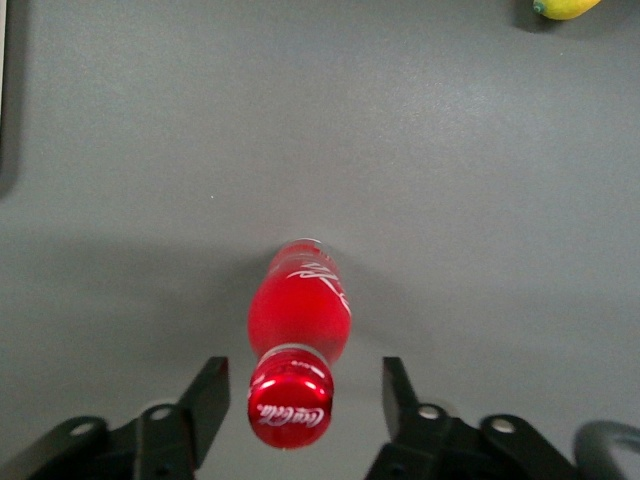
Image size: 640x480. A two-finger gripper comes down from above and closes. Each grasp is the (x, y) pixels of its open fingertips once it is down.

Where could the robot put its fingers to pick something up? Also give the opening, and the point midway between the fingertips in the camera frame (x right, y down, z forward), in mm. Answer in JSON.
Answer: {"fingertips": [[227, 361], [358, 369]], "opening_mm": 50, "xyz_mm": [-12, 48, 146]}

